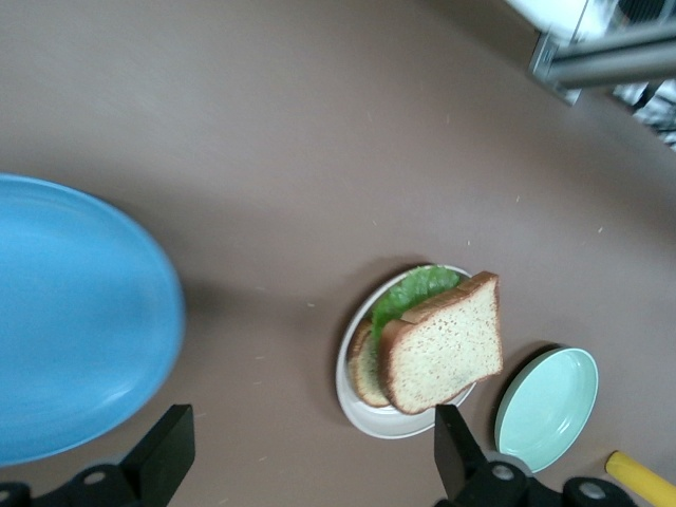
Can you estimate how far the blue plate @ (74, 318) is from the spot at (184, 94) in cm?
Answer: 18.1
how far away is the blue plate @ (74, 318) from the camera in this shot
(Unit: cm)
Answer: 29.4
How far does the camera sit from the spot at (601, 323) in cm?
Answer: 62.5
